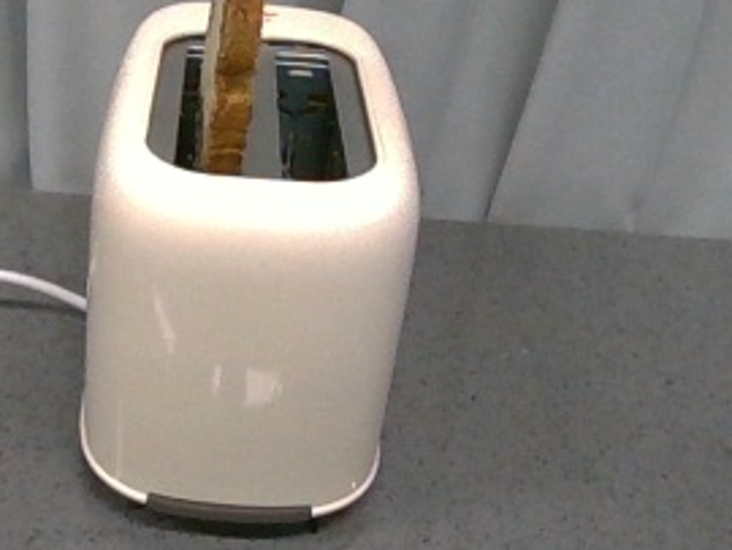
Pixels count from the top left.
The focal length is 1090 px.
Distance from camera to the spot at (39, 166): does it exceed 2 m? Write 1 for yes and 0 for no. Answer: 0
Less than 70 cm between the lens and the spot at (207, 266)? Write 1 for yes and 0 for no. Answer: 1
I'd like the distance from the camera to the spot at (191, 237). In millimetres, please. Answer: 393 mm
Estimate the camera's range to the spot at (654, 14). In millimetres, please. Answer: 670 mm
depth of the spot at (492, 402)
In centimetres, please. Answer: 58 cm
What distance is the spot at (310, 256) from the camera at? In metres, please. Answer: 0.40 m
